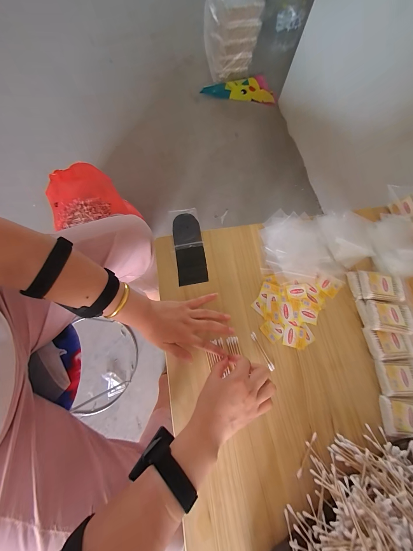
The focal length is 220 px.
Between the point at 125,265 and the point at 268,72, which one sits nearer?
the point at 125,265

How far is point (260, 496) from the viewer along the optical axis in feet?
1.222

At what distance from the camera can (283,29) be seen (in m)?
1.328

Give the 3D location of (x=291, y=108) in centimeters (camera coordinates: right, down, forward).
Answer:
(51.5, -103.1, 129.9)

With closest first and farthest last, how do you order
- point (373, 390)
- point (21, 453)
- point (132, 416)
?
point (21, 453) → point (373, 390) → point (132, 416)

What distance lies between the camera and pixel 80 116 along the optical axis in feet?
3.198

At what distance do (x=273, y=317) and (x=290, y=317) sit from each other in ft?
0.105

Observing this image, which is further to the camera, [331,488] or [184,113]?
[184,113]

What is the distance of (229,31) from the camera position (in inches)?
41.45

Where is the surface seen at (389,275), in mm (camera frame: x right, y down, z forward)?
(369, -4, 459)

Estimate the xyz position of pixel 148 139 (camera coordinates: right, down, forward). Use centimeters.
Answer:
(-34.0, -79.3, 121.1)

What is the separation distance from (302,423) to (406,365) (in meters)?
0.220

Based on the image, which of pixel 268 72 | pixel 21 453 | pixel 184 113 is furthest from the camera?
pixel 268 72

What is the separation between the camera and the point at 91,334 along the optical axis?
898 millimetres

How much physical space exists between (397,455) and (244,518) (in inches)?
10.22

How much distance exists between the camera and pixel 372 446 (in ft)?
1.294

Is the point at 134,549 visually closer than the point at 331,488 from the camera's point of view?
Yes

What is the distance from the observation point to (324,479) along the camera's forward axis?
0.371 metres

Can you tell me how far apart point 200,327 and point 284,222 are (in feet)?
0.965

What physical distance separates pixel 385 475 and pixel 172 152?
4.660 ft

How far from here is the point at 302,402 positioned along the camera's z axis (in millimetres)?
418

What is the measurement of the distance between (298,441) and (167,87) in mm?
1922

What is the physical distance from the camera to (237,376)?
34.7 centimetres
